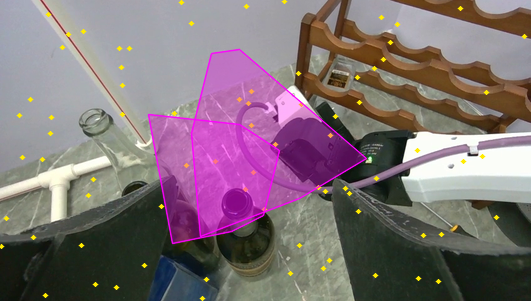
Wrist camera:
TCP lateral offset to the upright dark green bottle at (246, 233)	left 14 mm
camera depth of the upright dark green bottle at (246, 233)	287 mm
